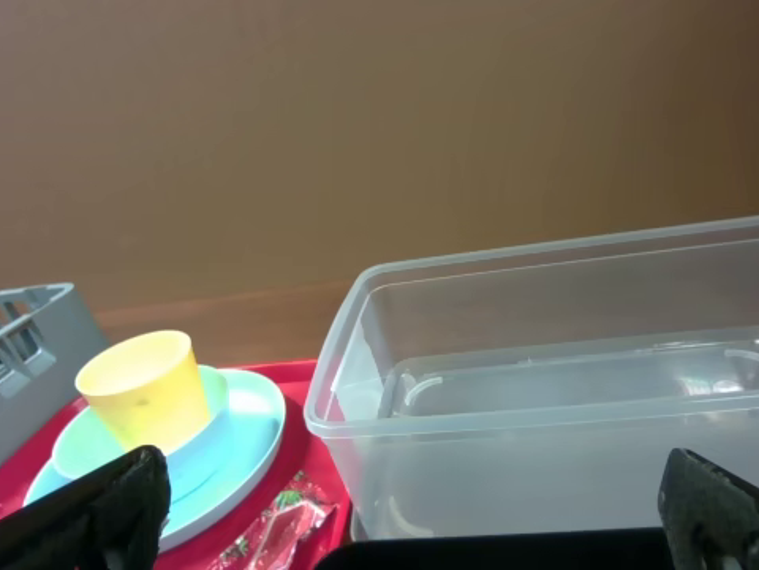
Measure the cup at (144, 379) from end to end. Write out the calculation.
Real size ≈ 8.6 cm
Edge pixels: (119, 344), (188, 439)
Size in the image = sqrt((188 - 119)^2 + (439 - 344)^2) = 117 px
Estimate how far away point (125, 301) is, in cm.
70.7
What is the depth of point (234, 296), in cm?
66.1
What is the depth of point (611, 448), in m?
0.23
